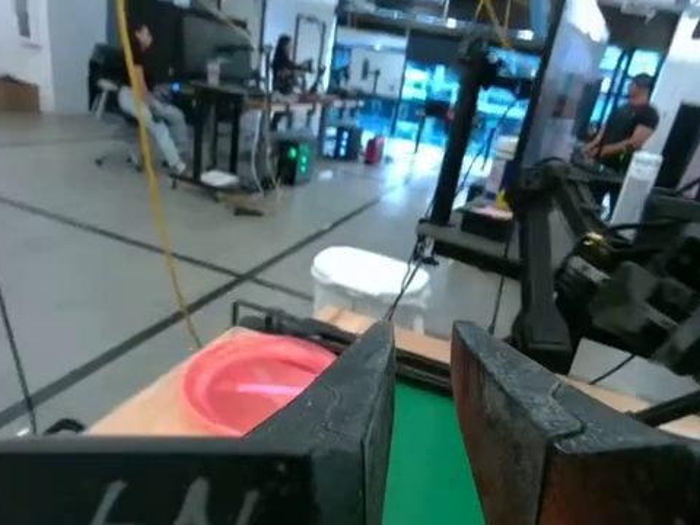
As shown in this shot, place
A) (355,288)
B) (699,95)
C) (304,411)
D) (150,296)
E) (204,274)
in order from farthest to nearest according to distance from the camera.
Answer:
(699,95) > (204,274) > (150,296) > (355,288) > (304,411)

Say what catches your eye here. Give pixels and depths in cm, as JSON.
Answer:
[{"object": "pink plate", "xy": [255, 387], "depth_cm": 46.0}]

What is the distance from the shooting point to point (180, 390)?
447mm

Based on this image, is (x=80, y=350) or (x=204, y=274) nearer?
(x=80, y=350)

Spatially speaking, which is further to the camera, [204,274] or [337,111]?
[337,111]

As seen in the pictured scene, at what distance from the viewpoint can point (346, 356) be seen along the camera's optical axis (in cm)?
8.6

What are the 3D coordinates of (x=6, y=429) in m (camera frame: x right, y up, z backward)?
(-1.158, -0.566, -1.657)

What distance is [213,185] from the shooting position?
424.9cm

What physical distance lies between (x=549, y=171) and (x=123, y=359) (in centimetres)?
197.5

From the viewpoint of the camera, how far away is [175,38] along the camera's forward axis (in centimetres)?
416.3

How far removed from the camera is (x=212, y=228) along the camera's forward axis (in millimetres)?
3675

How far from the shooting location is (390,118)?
18.193 feet

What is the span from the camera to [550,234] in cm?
70.8

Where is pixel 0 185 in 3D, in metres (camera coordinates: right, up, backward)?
(-2.689, 0.590, -3.809)

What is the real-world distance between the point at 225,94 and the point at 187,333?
2587 mm

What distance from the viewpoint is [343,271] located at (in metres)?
1.678

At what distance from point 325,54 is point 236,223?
8.881 feet

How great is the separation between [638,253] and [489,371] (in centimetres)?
48.4
